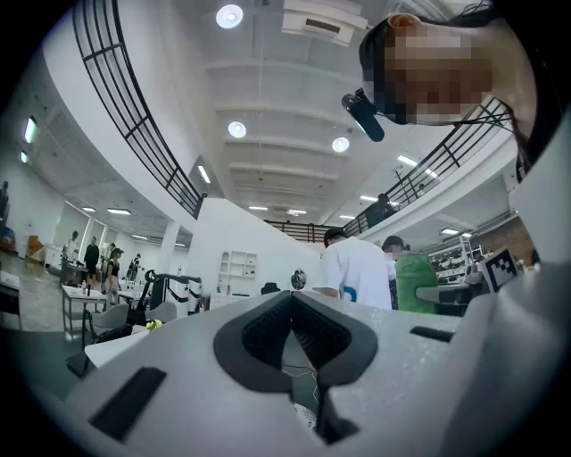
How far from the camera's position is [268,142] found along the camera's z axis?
4.57 m

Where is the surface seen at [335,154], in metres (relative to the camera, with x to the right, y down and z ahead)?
(1.969, -2.994, 5.042)

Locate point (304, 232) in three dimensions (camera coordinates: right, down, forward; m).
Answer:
(0.763, 0.260, 5.964)

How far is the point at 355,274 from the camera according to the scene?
69.1 centimetres

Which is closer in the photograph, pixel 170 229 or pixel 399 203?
pixel 170 229

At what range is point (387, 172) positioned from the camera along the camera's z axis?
4826mm

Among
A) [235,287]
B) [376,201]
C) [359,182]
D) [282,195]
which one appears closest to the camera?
[235,287]

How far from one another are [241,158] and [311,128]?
10.424 feet

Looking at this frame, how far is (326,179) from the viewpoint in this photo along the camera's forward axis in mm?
6323

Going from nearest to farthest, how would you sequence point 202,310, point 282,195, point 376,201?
point 202,310 → point 376,201 → point 282,195

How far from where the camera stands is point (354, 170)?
5.38m

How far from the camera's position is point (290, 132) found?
4305mm

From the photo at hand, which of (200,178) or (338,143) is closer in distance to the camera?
(338,143)

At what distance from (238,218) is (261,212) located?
4804 millimetres

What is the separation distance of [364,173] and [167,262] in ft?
23.24

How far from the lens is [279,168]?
5785 millimetres

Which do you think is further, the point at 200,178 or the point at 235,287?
the point at 200,178

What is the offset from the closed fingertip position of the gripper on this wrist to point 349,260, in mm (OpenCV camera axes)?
(348, 140, 616)

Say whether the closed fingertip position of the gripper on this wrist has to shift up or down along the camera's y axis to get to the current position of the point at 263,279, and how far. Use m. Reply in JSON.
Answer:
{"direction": "down", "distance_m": 1.353}

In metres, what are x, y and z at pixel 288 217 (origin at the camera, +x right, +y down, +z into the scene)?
(0.067, -0.627, 8.916)

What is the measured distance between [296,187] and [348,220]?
441.3 centimetres

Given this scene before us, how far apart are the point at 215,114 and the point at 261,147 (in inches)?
83.55

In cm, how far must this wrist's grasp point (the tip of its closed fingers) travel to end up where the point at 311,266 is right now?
393.1

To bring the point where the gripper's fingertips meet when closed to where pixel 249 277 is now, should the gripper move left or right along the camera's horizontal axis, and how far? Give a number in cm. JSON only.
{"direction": "left", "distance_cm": 100.2}

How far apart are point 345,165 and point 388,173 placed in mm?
1957

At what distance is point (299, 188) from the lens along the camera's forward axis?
6996 millimetres

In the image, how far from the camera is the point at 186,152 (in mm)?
3041
